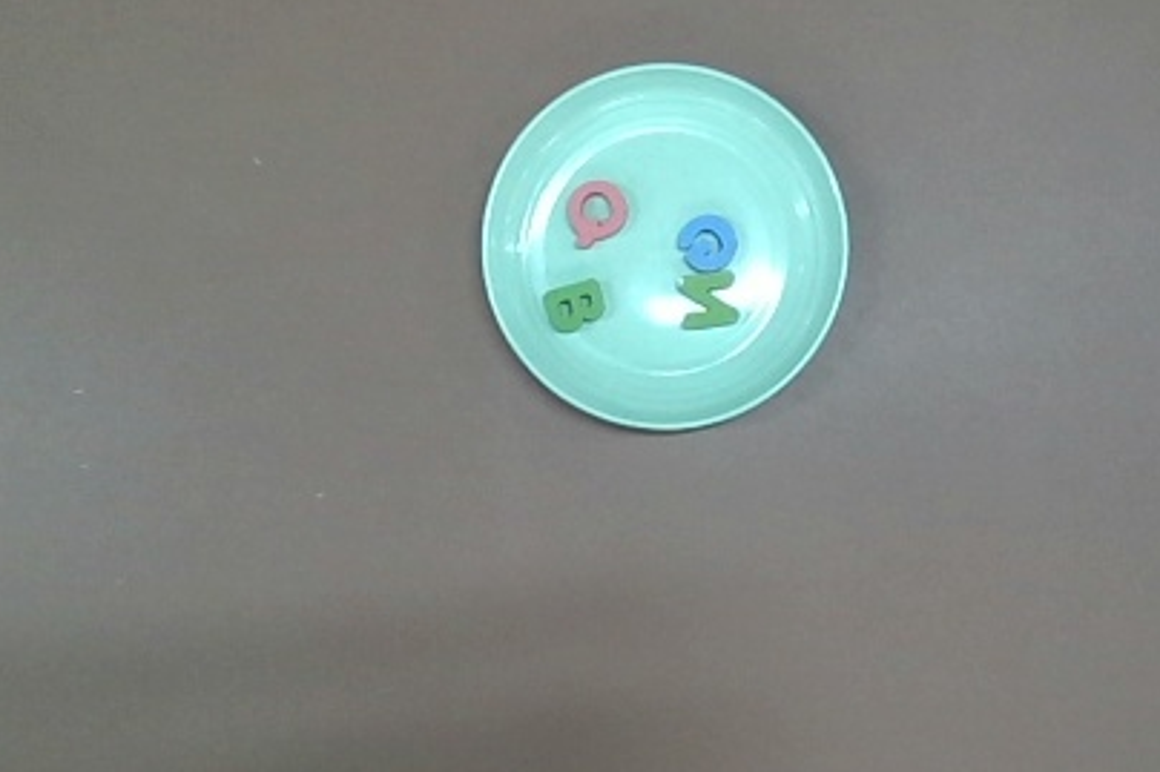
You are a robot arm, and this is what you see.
[request] More than 9.7 centimetres wide: is that true of the pale green plate?
[reply] yep
